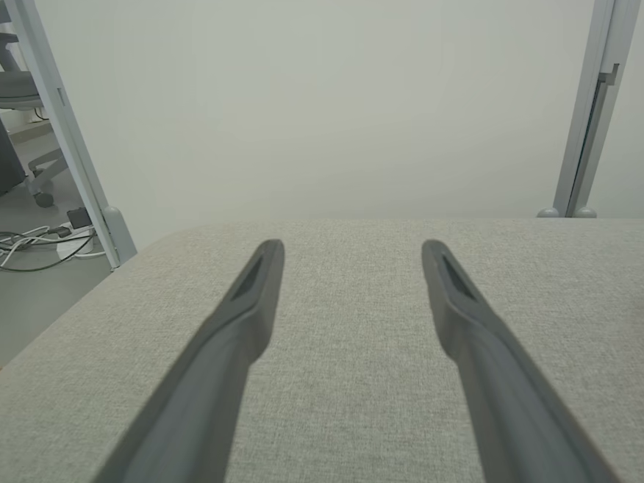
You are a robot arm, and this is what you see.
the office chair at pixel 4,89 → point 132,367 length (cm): 178.5
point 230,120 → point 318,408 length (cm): 62.6
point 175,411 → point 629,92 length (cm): 76.8
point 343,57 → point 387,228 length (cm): 36.4
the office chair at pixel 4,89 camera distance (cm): 148.8
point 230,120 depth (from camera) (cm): 72.1
